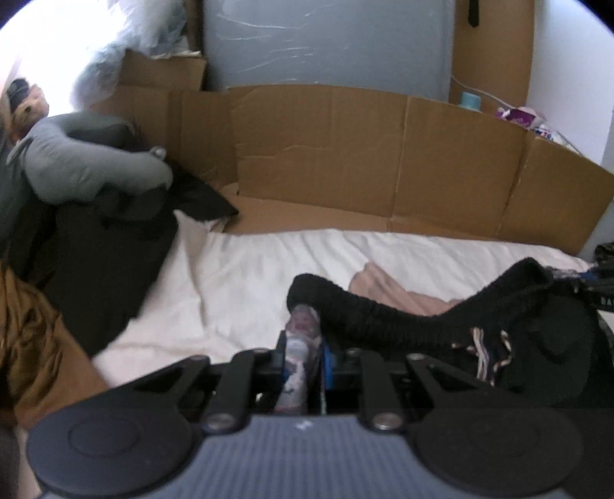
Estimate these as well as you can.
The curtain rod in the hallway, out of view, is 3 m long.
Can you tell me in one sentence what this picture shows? A two-fingered gripper is holding up part of a dark garment over a white-sheeted surface, with cardboard panels standing behind it and more fabric piled on the left.
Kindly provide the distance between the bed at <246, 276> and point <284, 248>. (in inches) 2.6
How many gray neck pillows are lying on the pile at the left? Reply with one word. One
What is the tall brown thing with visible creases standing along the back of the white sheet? It is a folded cardboard panel.
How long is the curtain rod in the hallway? 3 m long
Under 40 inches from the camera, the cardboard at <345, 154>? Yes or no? yes
